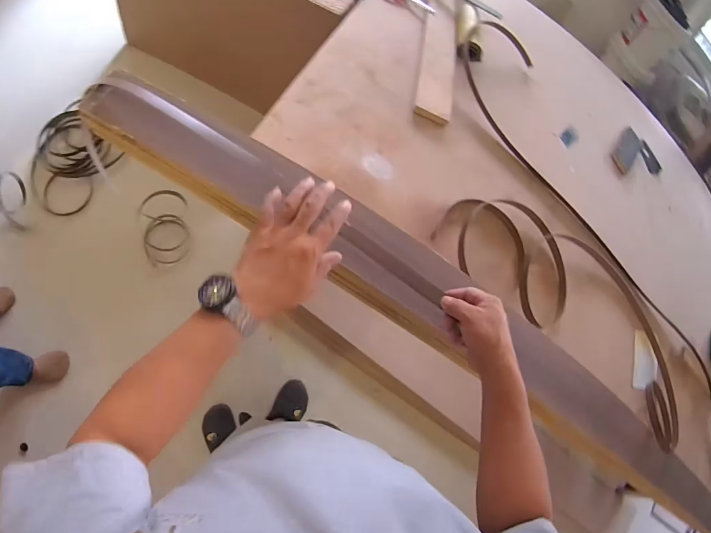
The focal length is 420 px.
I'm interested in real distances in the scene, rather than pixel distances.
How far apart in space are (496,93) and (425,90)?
0.686 ft

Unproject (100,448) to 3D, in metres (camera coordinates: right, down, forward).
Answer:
(-0.202, 0.160, 0.280)

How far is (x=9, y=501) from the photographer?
21.3 cm

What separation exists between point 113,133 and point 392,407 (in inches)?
45.66

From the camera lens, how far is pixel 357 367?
1349mm

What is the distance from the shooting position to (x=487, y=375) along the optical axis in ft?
1.566

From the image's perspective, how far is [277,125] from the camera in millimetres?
681

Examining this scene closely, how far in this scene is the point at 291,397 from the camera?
1320mm

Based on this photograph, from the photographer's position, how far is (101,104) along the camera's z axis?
1.680ft

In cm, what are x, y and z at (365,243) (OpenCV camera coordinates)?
(1.4, -3.1, 56.8)

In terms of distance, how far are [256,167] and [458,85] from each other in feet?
1.758

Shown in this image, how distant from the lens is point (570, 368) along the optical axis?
0.661 m

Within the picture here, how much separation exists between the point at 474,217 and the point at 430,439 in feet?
2.567

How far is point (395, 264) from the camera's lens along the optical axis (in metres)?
0.563

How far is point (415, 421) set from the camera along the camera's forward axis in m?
1.286

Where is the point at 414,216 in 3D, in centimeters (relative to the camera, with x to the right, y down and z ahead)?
(10.3, -8.2, 71.1)

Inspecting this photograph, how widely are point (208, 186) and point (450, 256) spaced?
416 millimetres
